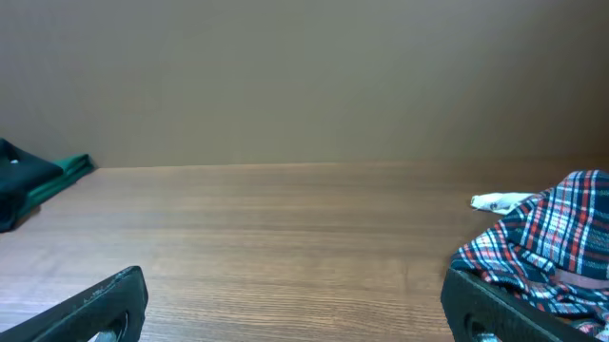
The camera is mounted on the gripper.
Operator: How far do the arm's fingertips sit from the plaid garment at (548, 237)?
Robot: 35.2 centimeters.
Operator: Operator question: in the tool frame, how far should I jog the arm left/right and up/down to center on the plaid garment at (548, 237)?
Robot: Right: 26.2 centimeters, then down: 13.0 centimeters.
